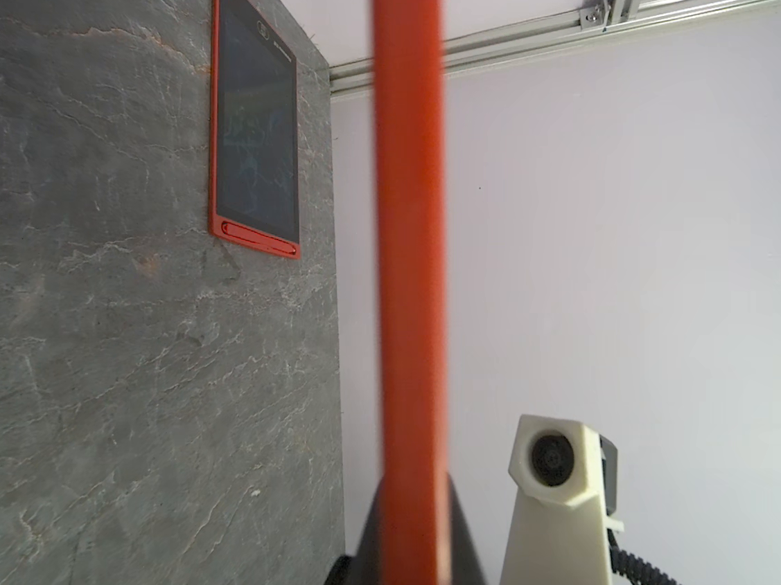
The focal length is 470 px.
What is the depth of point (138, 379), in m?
0.282
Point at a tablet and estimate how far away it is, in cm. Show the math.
Pixel: (254, 69)
Edge pixels: (250, 4), (255, 248)
Apparent size = sqrt((255 - 250)^2 + (248 - 4)^2) = 244 px
Real size: about 22.3 cm
Depth = focal length * real size / apparent size = 470 * 22.3 / 244 = 43.0 cm
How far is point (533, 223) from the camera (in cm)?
62.2
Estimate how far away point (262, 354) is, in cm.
41.5
